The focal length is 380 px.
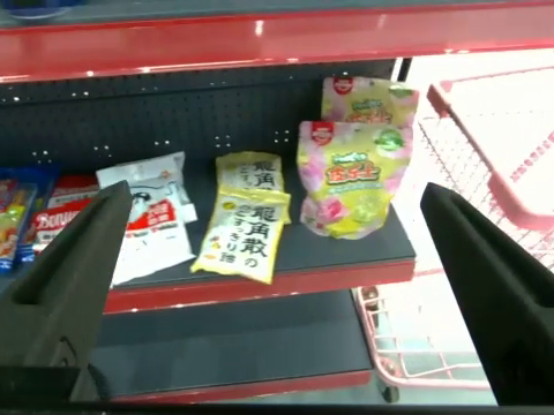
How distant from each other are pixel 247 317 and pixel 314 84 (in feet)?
1.96

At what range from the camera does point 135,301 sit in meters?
0.60

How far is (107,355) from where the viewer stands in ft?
2.93

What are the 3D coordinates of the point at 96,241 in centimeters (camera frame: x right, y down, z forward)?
(-4.5, 0.9, 9.2)

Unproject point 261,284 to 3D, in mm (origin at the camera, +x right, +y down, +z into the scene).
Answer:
(-26, 126, 622)

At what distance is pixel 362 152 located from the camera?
59.1 centimetres

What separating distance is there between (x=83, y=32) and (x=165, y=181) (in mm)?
405

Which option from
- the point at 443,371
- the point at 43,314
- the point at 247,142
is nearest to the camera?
the point at 43,314

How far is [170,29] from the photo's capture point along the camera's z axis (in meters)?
0.30

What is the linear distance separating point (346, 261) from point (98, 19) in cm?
50.9

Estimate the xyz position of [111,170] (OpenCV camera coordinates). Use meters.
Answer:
(-0.302, -0.068, 0.668)

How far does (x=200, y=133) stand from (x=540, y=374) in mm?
721

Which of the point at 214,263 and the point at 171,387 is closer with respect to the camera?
the point at 214,263

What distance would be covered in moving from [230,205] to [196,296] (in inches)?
6.81

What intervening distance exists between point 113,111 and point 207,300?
1.261ft

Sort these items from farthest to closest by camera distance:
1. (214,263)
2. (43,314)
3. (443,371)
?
(443,371)
(214,263)
(43,314)

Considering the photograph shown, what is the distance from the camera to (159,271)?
0.61 m

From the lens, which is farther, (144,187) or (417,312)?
(417,312)

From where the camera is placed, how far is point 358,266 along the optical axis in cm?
65.5

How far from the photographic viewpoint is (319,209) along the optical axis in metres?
0.65

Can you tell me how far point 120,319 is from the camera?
945 mm

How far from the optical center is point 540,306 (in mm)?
80

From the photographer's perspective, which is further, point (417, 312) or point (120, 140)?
point (417, 312)
